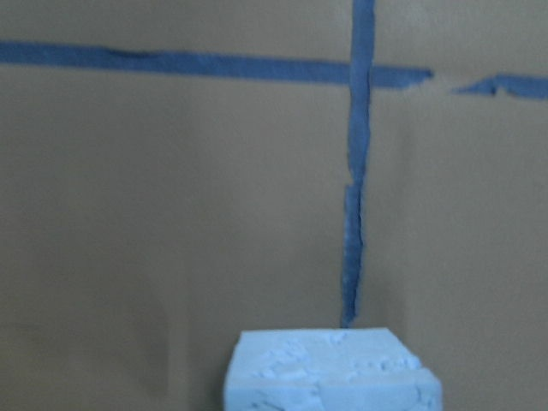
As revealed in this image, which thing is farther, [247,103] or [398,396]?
[247,103]

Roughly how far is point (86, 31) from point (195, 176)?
7.9 cm

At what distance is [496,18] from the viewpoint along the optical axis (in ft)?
0.580

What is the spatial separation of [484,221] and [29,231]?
0.642ft

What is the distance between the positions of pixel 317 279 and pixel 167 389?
0.078 metres

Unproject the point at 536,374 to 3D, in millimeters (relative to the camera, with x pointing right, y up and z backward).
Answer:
(114, -72, -171)

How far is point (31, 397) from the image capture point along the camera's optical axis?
16.7 centimetres

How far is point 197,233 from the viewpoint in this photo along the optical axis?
0.560 ft

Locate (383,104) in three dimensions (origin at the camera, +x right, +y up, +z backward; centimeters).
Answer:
(4.8, 4.5, -17.4)

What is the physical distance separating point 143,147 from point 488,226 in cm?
15.3

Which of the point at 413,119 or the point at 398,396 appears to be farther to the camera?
the point at 413,119

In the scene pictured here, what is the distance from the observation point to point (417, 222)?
0.173 meters

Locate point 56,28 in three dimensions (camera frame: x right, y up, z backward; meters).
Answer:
(-0.095, 0.078, -0.172)

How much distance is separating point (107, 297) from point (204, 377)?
2.09 inches

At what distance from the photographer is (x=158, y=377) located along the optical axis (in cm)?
16.8

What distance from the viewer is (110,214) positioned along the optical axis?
0.559 ft

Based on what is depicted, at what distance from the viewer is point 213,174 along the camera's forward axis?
17.2 centimetres

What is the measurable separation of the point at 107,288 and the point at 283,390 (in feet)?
0.315

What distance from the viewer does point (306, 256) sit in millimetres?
171

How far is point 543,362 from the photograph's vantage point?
0.172 meters

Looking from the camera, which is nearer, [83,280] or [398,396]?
[398,396]
